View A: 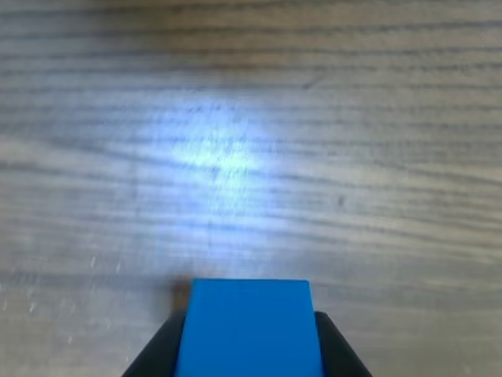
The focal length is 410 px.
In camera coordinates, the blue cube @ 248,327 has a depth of 3.1 inches.
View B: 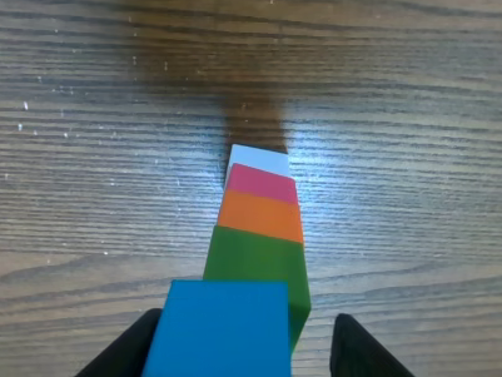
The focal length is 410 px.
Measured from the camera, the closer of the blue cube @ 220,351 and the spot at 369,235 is the blue cube @ 220,351.
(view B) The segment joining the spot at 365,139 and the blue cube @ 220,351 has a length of 5.2 inches.
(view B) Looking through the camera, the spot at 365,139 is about 7.2 inches away.
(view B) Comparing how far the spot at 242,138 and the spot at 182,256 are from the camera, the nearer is the spot at 242,138.
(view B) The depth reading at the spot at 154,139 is 7.3 inches.
